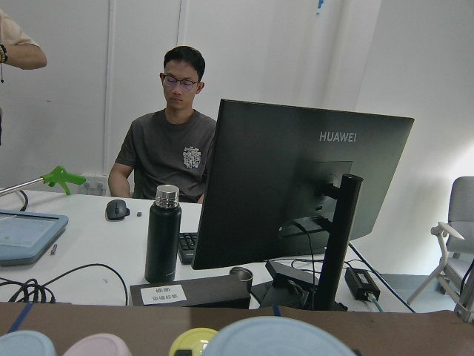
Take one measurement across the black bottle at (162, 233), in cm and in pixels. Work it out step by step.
True span ~ 6.4 cm
Edges: (148, 232), (178, 235)
Span in the image = sqrt((178 - 148)**2 + (235 - 232)**2) = 30 px
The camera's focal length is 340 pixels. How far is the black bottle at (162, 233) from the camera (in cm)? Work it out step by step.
Depth = focal length * true span / span in the image = 340 * 6.4 / 30 = 72.5 cm
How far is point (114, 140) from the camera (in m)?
2.338
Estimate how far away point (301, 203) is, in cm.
69.0
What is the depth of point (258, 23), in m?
2.247
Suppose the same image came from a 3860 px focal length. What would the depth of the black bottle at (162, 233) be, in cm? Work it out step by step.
Depth = focal length * true span / span in the image = 3860 * 6.4 / 30 = 823.5 cm
